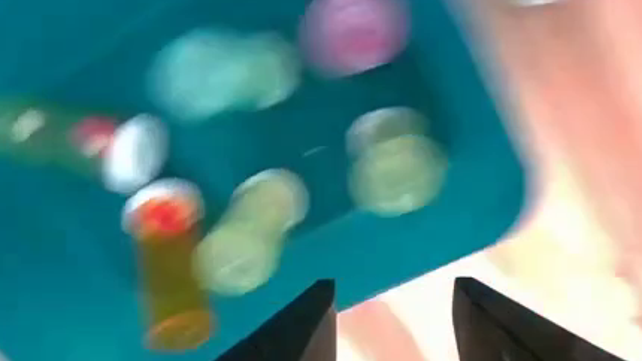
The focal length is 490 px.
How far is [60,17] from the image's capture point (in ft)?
0.55

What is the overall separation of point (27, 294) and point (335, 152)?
0.420 ft

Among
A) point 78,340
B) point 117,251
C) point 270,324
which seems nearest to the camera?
point 270,324

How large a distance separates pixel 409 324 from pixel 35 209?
17.0 cm

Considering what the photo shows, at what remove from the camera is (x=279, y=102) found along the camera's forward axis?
19.6 centimetres

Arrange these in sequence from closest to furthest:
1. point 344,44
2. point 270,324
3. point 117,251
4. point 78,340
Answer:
point 270,324 < point 344,44 < point 78,340 < point 117,251

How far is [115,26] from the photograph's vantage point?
0.19 metres

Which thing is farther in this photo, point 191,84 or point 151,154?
point 151,154

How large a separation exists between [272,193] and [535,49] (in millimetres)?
117

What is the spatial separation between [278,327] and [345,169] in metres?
0.13

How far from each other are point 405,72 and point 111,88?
119 millimetres

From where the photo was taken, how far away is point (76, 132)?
196 millimetres

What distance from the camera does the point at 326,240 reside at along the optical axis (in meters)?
0.21

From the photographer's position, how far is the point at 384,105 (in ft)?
0.63

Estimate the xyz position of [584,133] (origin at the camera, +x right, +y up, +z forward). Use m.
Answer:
(0.107, 0.019, 0.190)

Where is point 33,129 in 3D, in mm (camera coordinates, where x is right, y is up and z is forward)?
(-111, 20, 197)

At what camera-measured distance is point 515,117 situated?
192 millimetres

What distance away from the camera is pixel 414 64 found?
0.19 m

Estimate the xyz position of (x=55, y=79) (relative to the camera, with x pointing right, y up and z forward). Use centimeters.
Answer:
(-10.6, 4.0, 20.6)

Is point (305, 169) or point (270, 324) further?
point (305, 169)

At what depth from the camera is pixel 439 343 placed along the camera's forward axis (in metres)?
0.22

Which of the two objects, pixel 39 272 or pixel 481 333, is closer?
pixel 481 333

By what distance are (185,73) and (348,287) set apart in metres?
0.08
